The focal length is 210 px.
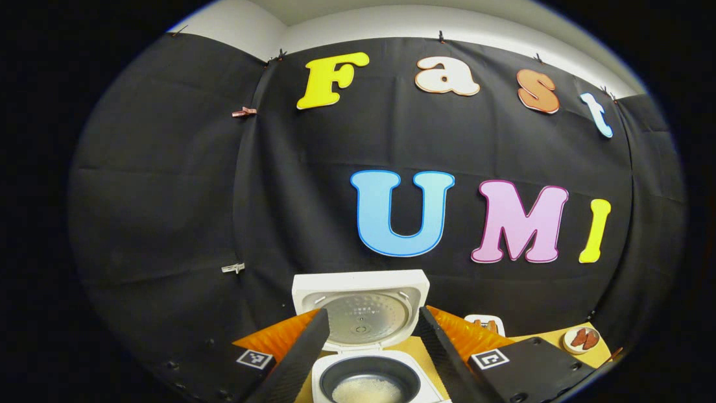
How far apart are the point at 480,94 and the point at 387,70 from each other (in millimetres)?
366

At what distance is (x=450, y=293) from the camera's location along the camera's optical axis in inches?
21.89

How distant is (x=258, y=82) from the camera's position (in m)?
0.77

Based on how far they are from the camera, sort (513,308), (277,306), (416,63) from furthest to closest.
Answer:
(277,306) > (416,63) > (513,308)

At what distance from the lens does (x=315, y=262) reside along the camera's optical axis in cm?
67.5

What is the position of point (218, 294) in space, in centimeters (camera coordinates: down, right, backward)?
(38.8, -54.9, -59.2)

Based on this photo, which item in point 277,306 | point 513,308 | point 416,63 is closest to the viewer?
point 513,308

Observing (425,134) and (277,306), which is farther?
(277,306)

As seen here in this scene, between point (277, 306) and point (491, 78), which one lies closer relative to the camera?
point (491, 78)

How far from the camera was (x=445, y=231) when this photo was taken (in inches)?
22.68

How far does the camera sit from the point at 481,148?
1.788ft

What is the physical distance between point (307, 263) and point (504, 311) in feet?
2.39

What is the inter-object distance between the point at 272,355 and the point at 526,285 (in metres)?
0.75

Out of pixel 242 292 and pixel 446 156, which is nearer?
pixel 446 156

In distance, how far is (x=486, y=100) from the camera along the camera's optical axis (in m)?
0.54

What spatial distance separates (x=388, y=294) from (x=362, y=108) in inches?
25.92

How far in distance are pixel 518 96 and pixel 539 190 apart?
16.25 inches

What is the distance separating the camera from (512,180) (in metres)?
0.50

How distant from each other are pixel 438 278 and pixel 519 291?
311mm

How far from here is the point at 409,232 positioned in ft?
1.97

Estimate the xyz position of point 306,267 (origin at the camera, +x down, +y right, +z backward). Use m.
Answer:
(0.264, -0.187, -0.688)

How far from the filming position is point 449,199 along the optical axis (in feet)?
1.90

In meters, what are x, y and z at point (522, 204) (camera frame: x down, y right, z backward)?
(-0.002, 0.492, -0.481)
